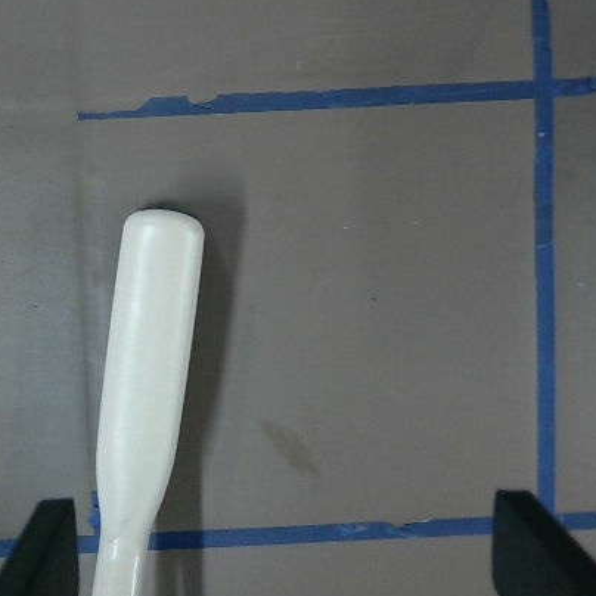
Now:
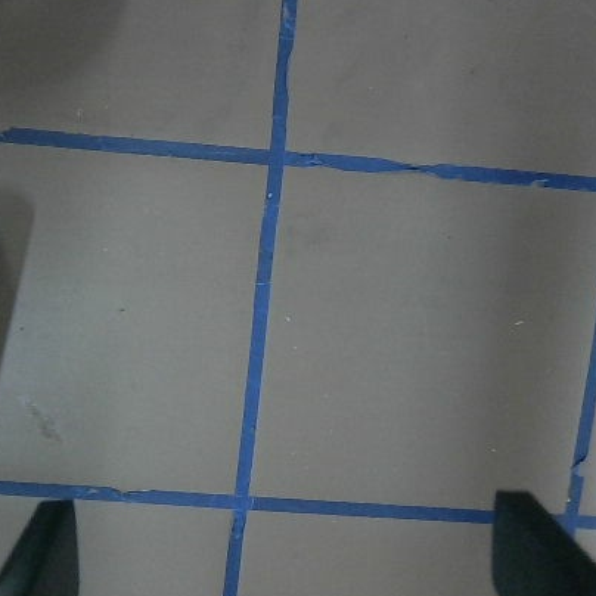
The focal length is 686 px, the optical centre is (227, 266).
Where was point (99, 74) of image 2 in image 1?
[317, 16]
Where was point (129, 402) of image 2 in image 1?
[391, 413]
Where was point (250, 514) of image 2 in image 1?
hidden
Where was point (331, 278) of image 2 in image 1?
out of view
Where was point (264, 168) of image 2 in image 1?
[530, 103]
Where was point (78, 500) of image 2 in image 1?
[345, 543]
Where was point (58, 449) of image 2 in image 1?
[310, 482]
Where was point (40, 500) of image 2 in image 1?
[292, 549]
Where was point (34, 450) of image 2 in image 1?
[281, 487]
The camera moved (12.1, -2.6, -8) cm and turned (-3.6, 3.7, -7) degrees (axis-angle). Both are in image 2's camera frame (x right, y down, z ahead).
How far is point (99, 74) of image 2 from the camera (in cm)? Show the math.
Match in image 1: (317, 16)
Lens distortion: small
Without the rotation = (317, 16) rotated by (3.6, -3.7, 7) degrees = (307, -21)
Parallax in x = 307 - 99 = 208 px
Pixels from centre = 307 - 227 = 80 px
Depth = (focal length * move right - pixels from centre * move ahead) / parallax = (686 * 12.1 - 80 * (-8)) / 208 = (8300.6 - (-640)) / 208 = 8940.6 / 208 = 43.0 cm
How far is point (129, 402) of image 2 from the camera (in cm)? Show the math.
Match in image 1: (391, 413)
Lens distortion: small
Without the rotation = (391, 413) rotated by (3.6, -3.7, 7) degrees = (327, 383)
Parallax in x = 327 - 129 = 198 px
Pixels from centre = 327 - 227 = 100 px
Depth = (focal length * move right - pixels from centre * move ahead) / parallax = (686 * 12.1 - 100 * (-8)) / 198 = (8300.6 - (-800)) / 198 = 9100.6 / 198 = 46.0 cm
